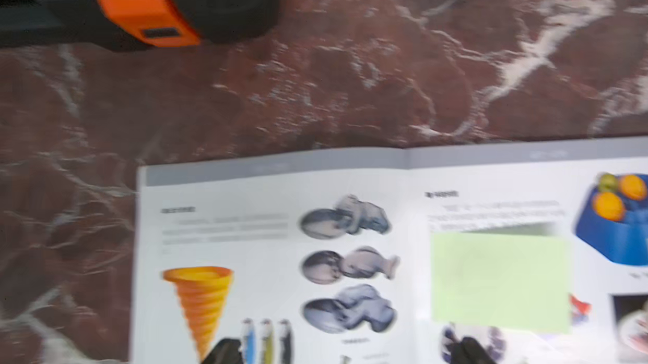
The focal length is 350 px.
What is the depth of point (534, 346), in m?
0.211
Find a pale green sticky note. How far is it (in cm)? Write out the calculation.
Position in the image: (497, 277)
Endpoints: (431, 279), (569, 285)
Apparent size = sqrt((569 - 431)^2 + (285 - 279)^2) = 138 px
Real size ≈ 8.4 cm
Distance = focal length * real size / apparent size = 350 * 8.4 / 138 = 21.3 cm
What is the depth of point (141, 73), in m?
0.255
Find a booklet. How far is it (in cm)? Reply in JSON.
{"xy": [285, 244], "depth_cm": 22.4}
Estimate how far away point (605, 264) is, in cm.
21.7
